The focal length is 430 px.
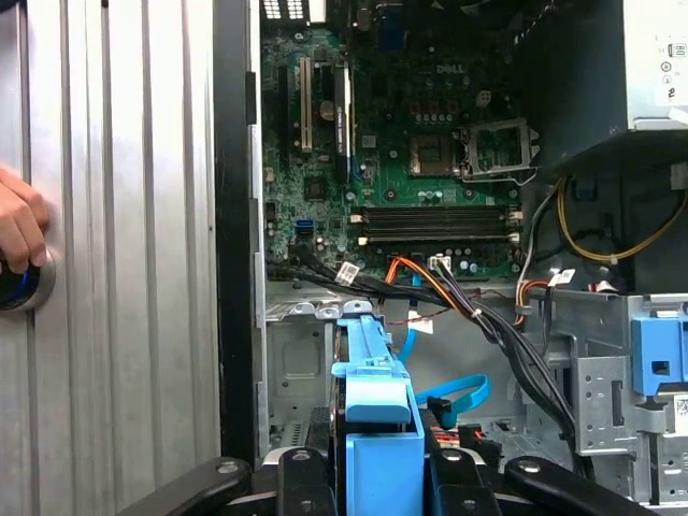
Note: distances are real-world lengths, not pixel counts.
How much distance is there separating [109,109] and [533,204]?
1.416 ft

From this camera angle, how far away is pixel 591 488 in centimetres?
10.0

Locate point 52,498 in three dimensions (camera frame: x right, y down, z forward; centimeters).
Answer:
(-28.1, 22.8, 40.9)

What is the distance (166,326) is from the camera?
416mm

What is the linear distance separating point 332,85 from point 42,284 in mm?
334

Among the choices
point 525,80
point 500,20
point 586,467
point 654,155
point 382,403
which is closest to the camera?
point 382,403

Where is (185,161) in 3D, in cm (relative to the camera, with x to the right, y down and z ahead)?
(-15.4, -10.0, 42.1)

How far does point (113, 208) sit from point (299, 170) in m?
0.188

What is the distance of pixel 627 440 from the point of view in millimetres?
261

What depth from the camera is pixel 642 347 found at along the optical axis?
254 mm

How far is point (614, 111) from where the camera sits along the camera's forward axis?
281 mm

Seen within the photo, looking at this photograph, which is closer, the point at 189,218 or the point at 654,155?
the point at 654,155

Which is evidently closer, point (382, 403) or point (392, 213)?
point (382, 403)

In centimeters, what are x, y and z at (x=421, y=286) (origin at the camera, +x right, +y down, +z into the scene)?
(6.9, 2.0, 36.5)

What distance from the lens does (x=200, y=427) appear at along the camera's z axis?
1.362 feet

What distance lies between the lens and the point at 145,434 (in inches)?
16.29

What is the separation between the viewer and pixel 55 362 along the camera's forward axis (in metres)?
0.412

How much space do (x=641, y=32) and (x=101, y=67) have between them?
1.506 feet

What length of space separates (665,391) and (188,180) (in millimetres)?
419

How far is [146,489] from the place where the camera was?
1.348 ft

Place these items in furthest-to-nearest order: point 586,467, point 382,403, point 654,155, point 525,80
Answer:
1. point 525,80
2. point 654,155
3. point 586,467
4. point 382,403

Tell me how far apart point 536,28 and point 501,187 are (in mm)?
143

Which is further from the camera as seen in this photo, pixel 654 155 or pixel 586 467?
pixel 654 155
